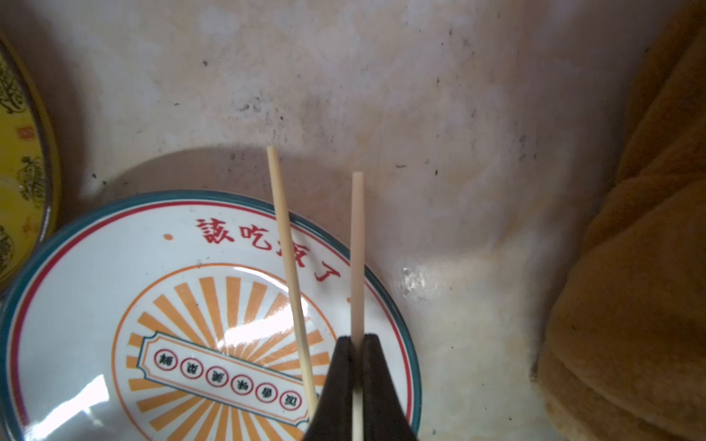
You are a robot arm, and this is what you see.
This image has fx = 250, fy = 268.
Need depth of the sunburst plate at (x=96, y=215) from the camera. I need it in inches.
From where the picture was taken, the sunburst plate at (x=96, y=215) is about 4.1 in away.
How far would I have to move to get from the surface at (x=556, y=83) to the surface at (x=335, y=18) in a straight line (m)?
The 3D distance between the surface at (x=556, y=83) and the surface at (x=335, y=18) comes to 0.114 m.
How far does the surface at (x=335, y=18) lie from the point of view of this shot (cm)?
The estimated depth of the surface at (x=335, y=18) from the camera is 11.6 cm.
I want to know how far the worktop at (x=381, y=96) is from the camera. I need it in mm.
The worktop at (x=381, y=96) has a depth from the camera of 123 mm.
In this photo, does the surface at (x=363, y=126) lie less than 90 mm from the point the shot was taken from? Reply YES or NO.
NO.
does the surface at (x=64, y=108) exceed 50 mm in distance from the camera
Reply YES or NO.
YES.
